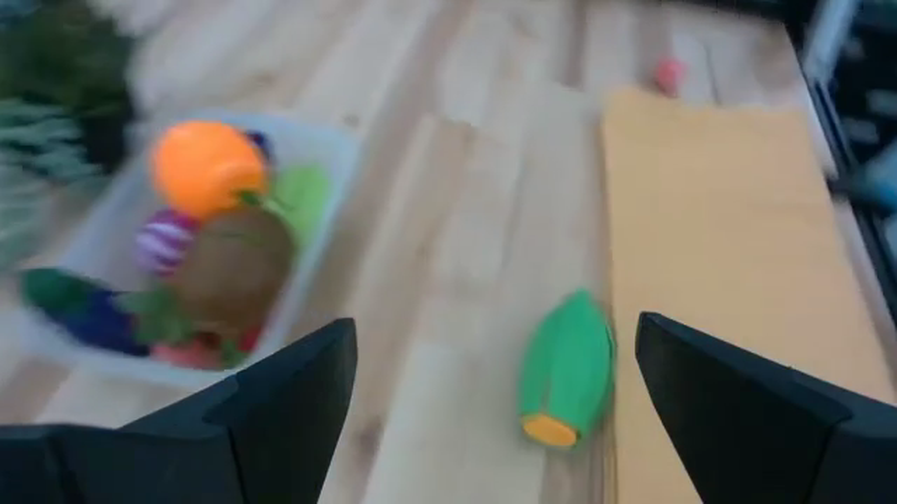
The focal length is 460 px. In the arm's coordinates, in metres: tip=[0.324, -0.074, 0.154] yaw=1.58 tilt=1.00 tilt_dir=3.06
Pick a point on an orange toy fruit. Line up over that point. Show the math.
Orange toy fruit: pixel (206, 156)
Where the gripper would land: (432, 474)
Gap right in the picture ≈ -0.126 m
Gap up in the picture ≈ 0.125 m
Picture right, in the arm's axes = (cos(yaw), sin(yaw)) = (cos(1.58), sin(1.58)) = (-0.009, 1.000)
Picture up, in the arm's axes = (-sin(yaw), cos(yaw)) = (-1.000, -0.009)
Move = gap right × picture right + gap up × picture up = -0.126 × (-0.009, 1.000) + 0.125 × (-1.000, -0.009) = (-0.124, -0.127) m
New position = tip + move = (0.324, -0.074) + (-0.124, -0.127) = (0.200, -0.201) m
Distance to move = √((-0.124)² + (-0.127)²) = 0.177 m
Lined up to begin with (within 0.02 m)? 0.177 ≥ 0.02, so no
